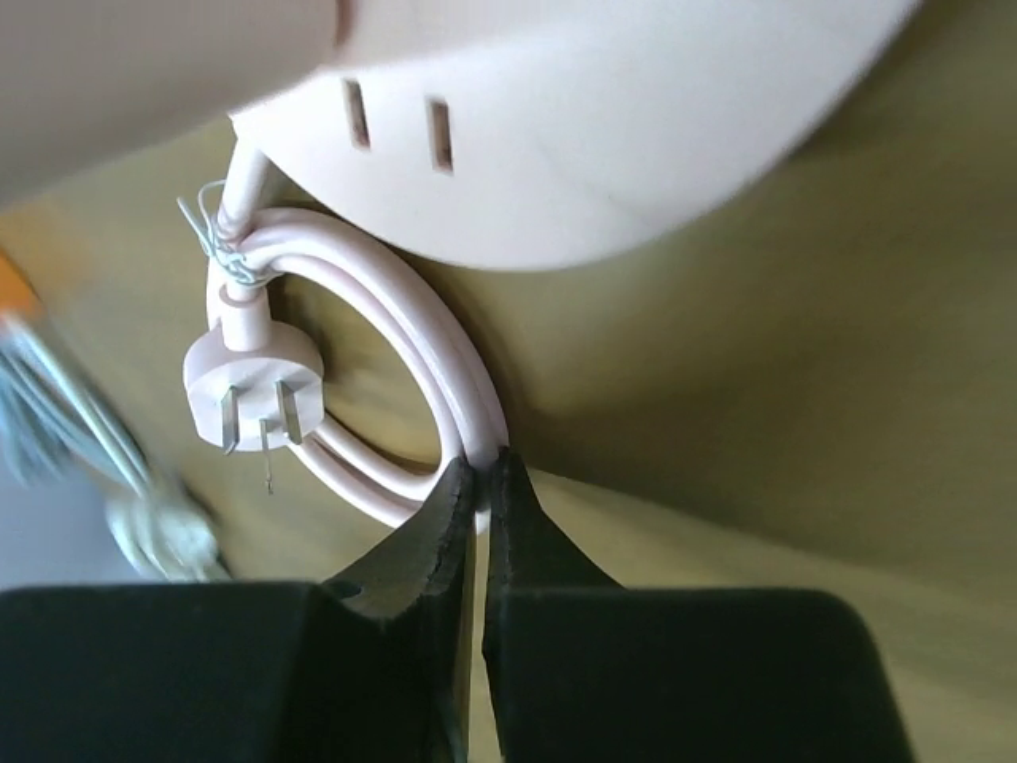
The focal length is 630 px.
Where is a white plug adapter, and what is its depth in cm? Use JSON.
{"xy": [256, 369], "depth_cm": 16.3}
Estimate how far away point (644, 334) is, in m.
0.108
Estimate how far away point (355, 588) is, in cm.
7.2
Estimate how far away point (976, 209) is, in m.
0.069
